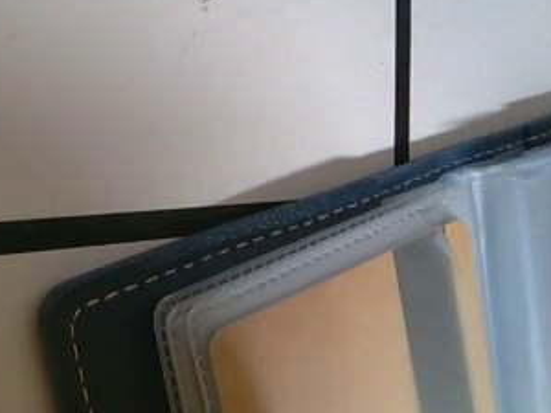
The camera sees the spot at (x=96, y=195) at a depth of 3.6 inches.
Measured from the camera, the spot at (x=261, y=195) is 4.3 inches away.
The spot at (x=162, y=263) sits 3.7 inches from the camera.
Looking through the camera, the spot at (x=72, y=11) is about 3.4 inches away.
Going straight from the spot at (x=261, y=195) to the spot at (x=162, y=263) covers 0.9 inches.
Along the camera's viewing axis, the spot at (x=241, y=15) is 4.1 inches out.
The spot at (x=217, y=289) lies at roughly 3.7 inches from the camera.
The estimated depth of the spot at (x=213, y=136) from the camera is 4.0 inches.
